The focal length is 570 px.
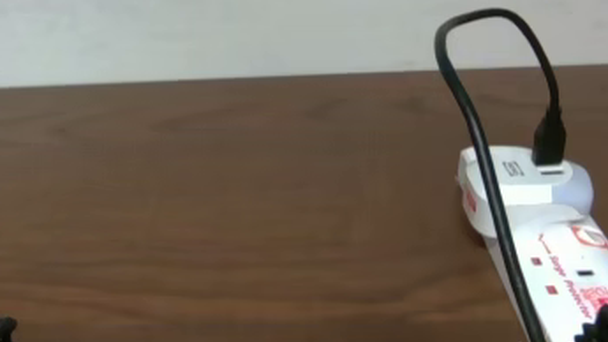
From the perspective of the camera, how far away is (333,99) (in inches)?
22.22

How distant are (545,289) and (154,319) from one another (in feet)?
0.704

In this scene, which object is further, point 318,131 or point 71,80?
point 71,80

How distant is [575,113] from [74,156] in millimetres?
444

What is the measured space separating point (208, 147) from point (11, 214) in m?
0.165

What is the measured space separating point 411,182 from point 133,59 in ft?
1.134

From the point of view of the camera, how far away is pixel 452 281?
343 millimetres

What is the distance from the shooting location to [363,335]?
0.311 meters

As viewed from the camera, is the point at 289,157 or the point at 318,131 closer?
the point at 289,157

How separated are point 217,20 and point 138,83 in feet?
0.384

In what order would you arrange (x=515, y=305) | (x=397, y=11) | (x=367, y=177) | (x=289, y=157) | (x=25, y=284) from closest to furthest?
1. (x=515, y=305)
2. (x=25, y=284)
3. (x=367, y=177)
4. (x=289, y=157)
5. (x=397, y=11)

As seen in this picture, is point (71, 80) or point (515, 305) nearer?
point (515, 305)

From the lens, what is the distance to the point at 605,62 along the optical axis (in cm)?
61.2

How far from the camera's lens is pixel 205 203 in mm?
423

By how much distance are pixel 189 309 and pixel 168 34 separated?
1.166 ft

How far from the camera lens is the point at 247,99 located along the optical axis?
22.65 inches

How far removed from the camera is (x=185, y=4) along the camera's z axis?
581mm

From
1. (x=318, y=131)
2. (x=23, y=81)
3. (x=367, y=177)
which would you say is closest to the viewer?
(x=367, y=177)

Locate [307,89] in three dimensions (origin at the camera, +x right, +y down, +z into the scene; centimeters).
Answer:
(0.3, -8.5, 58.9)

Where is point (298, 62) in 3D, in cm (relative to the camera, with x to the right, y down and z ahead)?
(-0.6, -11.7, 61.5)

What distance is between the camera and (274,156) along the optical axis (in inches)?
18.75

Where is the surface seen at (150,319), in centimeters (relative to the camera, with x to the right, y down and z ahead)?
(-8.8, 8.6, 32.8)

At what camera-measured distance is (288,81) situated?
605 millimetres
